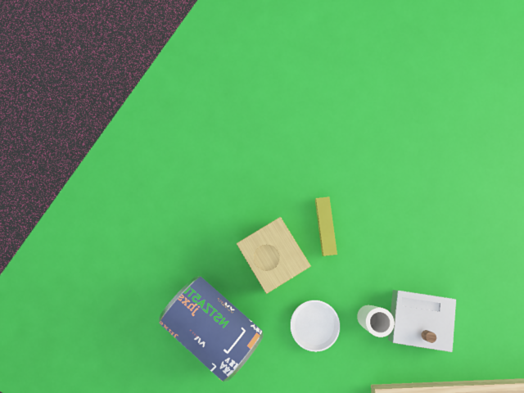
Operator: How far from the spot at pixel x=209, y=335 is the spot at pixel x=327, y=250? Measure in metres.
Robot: 0.185 meters
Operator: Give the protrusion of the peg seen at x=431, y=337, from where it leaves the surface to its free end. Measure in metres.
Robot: 0.016 meters
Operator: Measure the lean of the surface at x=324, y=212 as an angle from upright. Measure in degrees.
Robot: 90°
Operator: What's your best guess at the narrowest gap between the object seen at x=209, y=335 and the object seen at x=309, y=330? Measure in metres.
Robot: 0.039 meters
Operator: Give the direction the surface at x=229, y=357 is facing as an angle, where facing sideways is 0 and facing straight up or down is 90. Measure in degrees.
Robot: 83°
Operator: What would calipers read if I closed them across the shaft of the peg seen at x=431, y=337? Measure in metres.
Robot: 0.013 meters
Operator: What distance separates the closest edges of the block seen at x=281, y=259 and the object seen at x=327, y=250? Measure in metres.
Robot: 0.025 meters
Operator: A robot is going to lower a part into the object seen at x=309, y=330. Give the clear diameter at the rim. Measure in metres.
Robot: 0.060 meters
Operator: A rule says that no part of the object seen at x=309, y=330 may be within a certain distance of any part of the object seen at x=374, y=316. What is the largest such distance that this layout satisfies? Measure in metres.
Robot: 0.025 meters
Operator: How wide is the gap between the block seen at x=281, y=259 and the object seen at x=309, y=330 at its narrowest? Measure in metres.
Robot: 0.037 meters
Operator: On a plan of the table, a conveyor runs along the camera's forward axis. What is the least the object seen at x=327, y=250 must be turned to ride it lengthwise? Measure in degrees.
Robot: 2°
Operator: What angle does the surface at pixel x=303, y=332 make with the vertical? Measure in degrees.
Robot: 90°
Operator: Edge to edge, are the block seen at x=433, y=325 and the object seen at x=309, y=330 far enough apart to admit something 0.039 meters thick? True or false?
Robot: true
